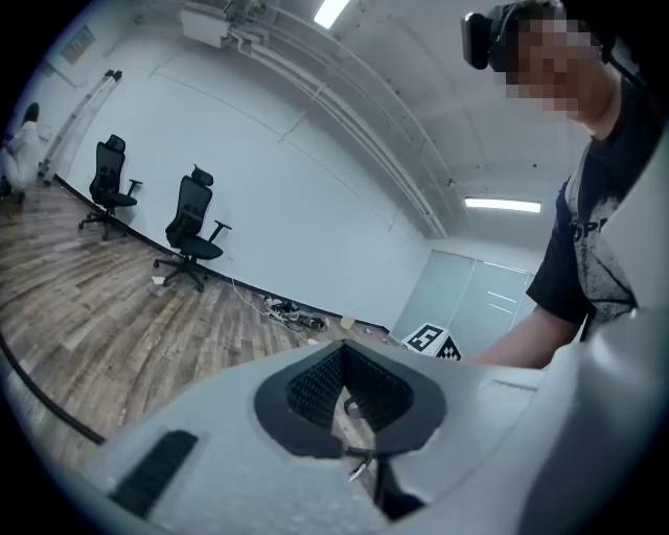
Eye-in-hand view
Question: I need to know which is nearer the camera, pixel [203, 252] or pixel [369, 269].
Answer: Pixel [203, 252] is closer to the camera.

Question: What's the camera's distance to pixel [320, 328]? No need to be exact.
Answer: That's 2.2 meters.

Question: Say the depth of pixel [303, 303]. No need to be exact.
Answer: Roughly 2.6 meters.

